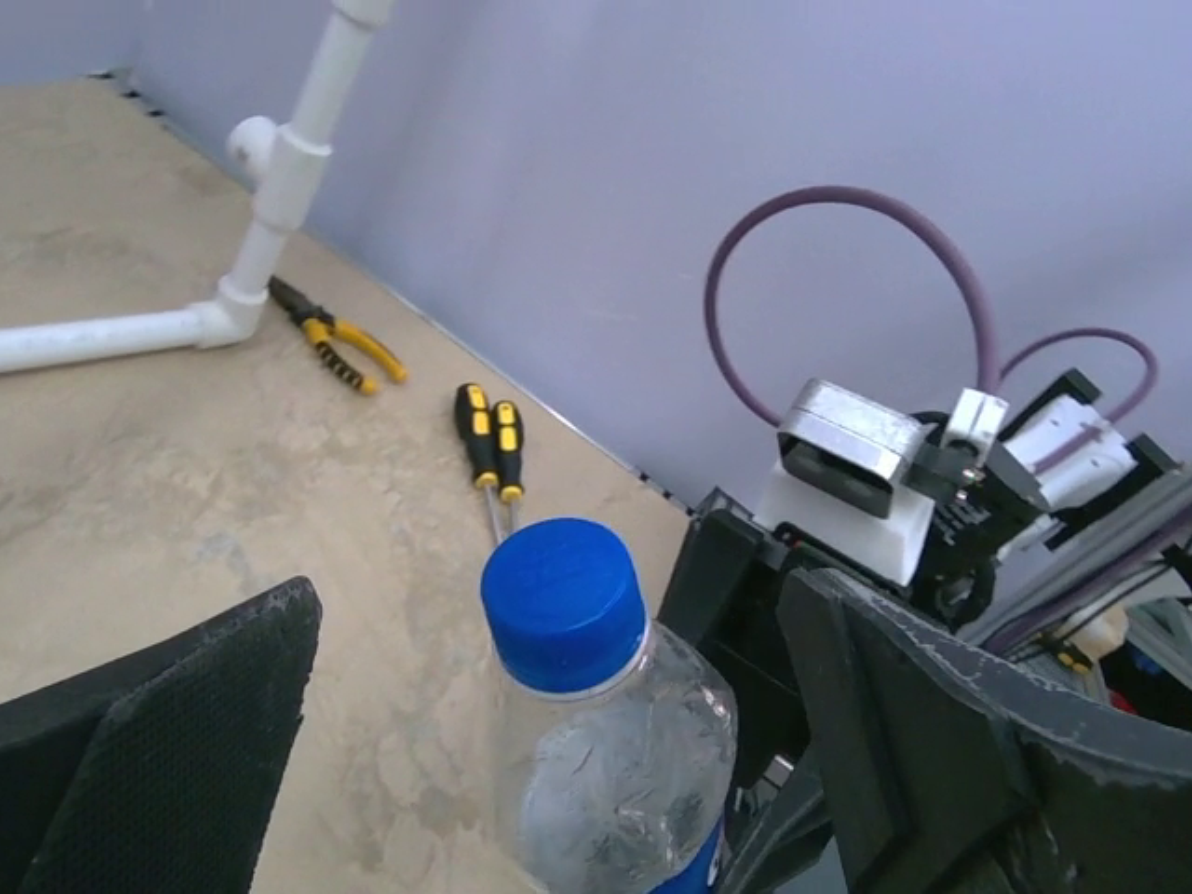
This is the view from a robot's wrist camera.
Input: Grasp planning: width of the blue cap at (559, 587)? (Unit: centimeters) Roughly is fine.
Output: I'd say 3 centimeters.
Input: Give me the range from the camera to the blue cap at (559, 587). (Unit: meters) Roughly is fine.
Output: It's 0.15 meters away.
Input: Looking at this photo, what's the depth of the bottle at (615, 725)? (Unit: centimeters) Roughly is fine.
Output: About 16 centimeters.
